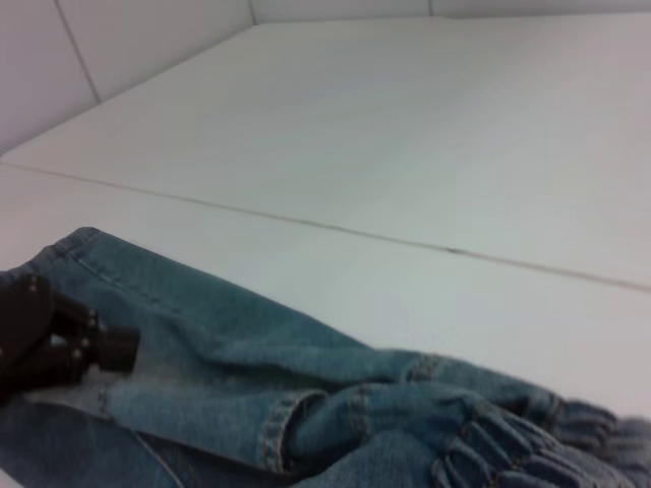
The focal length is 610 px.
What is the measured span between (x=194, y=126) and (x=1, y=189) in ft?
0.803

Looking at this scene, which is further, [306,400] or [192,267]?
[192,267]

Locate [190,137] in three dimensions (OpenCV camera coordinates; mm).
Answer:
(-177, -137, 776)

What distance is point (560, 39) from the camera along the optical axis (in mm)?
795

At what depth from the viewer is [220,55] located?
1103 mm

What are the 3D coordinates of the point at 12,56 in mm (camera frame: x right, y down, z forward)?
(-437, -260, 850)

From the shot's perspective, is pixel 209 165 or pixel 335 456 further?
pixel 209 165

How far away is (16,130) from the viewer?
2.863 feet

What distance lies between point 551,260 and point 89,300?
34.9 cm

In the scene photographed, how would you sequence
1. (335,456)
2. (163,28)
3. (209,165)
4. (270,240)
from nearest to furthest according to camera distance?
(335,456), (270,240), (209,165), (163,28)

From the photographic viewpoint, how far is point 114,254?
524mm

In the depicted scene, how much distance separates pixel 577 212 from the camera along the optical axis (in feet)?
1.508

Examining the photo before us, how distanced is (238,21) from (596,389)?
1037mm

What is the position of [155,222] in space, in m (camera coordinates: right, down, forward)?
(-0.170, -0.024, 0.595)

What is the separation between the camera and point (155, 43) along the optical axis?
103.2 centimetres

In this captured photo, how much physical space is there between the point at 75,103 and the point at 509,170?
0.688 meters

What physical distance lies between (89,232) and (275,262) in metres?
0.187

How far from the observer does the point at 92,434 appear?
0.364m

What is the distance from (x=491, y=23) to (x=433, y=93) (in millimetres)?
265

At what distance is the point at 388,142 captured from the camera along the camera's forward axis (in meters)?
0.638

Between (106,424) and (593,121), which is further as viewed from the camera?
(593,121)

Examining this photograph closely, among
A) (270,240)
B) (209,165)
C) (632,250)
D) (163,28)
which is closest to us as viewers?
(632,250)

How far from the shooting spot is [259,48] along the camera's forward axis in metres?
1.088
